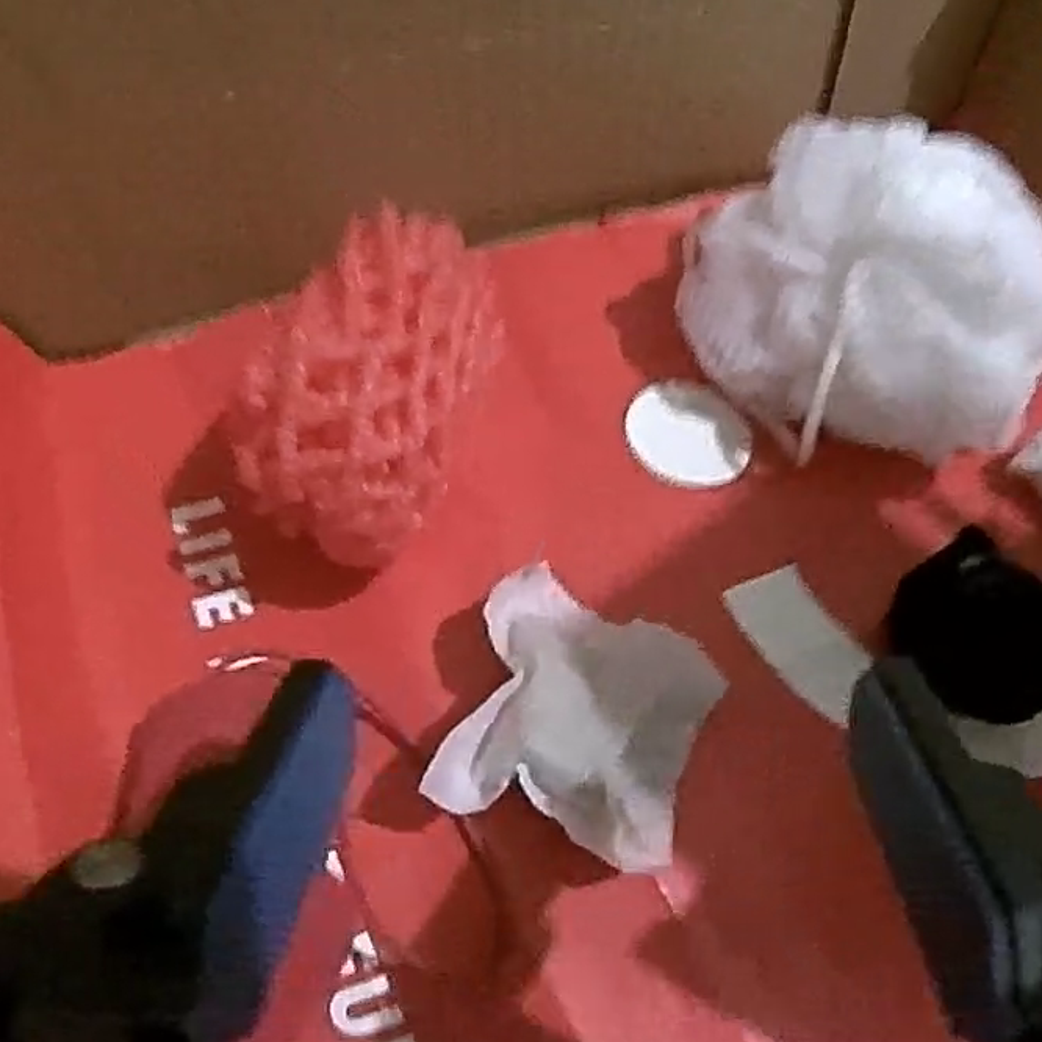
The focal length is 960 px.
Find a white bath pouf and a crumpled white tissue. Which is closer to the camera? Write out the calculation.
White bath pouf: pixel (889, 310), depth ~ 20.7 cm
Crumpled white tissue: pixel (584, 732), depth ~ 17.1 cm
Compare the depths: 17.1 < 20.7
Answer: crumpled white tissue
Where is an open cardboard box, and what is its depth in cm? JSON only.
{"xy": [287, 83], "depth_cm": 20.0}
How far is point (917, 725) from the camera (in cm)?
9.5
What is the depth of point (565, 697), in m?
0.17
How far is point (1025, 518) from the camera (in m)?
0.23
